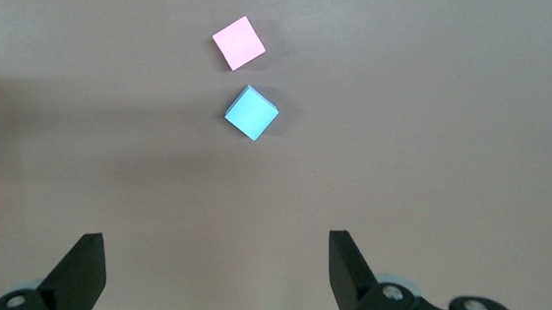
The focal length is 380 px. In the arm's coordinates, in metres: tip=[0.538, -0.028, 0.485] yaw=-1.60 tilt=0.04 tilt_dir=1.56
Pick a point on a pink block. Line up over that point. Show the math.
Pink block: at (238, 43)
Where the gripper would land: (243, 106)
Gap right in the image ≈ -0.007 m
Gap up in the image ≈ 0.095 m
Image right, in the arm's axes = (cos(yaw), sin(yaw)) = (cos(-1.60), sin(-1.60)) = (-0.029, -1.000)
Image up, in the arm's axes = (-sin(yaw), cos(yaw)) = (1.000, -0.029)
Move = gap right · image right + gap up · image up = -0.007 · (-0.029, -1.000) + 0.095 · (1.000, -0.029) = (0.095, 0.004) m
Target = tip + move = (0.538, -0.028) + (0.095, 0.004) = (0.633, -0.024) m
Length of the move = √(0.095² + 0.004²) = 0.095 m
Lined up to begin with (within 0.02 m)? 0.095 ≥ 0.02, so no
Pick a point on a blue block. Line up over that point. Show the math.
Blue block: at (252, 112)
Where the gripper would land: (243, 106)
Gap right in the image ≈ 0.013 m
Gap up in the image ≈ -0.011 m
Image right, in the arm's axes = (cos(yaw), sin(yaw)) = (cos(-1.60), sin(-1.60)) = (-0.029, -1.000)
Image up, in the arm's axes = (-sin(yaw), cos(yaw)) = (1.000, -0.029)
Move = gap right · image right + gap up · image up = 0.013 · (-0.029, -1.000) + (-0.011) · (1.000, -0.029) = (-0.011, -0.013) m
Target = tip + move = (0.538, -0.028) + (-0.011, -0.013) = (0.527, -0.041) m
Length of the move = √((-0.011)² + (-0.013)²) = 0.017 m
Lined up to begin with (within 0.02 m)? 0.017 < 0.02, so yes
